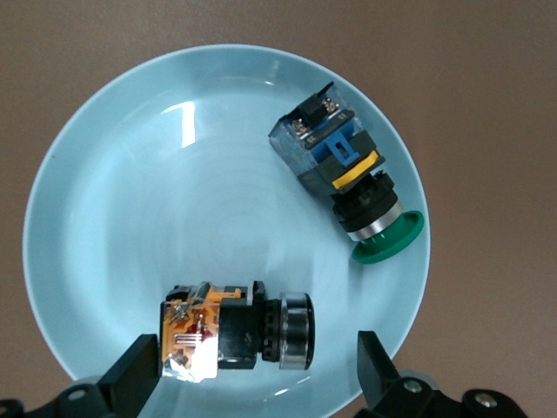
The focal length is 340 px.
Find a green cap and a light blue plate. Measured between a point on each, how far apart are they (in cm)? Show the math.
Green cap: pixel (390, 239), depth ≈ 15.5 cm
Light blue plate: pixel (130, 174), depth ≈ 16.3 cm
Offset in the image plane ≈ 12.7 cm
Depth offset = 16.3 - 15.5 = 0.8 cm
Straight-line distance = √(offset in the image plane² + depth offset²) = √(12.7² + 0.8²) = 12.7 cm
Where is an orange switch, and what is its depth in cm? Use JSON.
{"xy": [236, 331], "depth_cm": 14.3}
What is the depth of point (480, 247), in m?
0.194
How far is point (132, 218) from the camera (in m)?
0.164
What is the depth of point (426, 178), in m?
0.188
